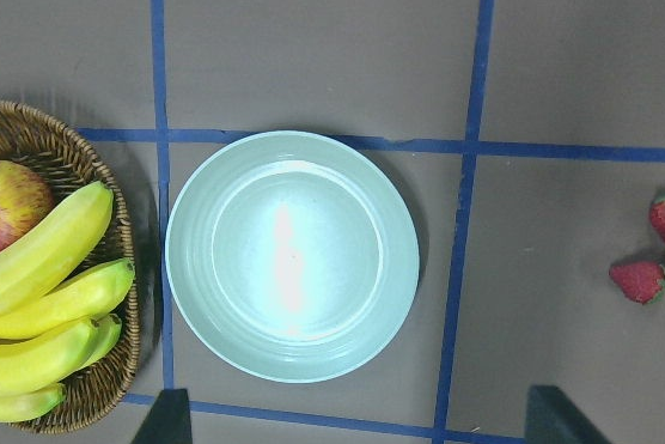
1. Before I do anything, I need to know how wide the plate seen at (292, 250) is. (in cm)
Roughly 19.7 cm.
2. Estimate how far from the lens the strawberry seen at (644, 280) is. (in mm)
I'd estimate 389 mm.
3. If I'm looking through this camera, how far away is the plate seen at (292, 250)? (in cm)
Depth: 44.4 cm.
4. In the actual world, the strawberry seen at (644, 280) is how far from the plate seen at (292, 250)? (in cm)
The distance is about 25.5 cm.
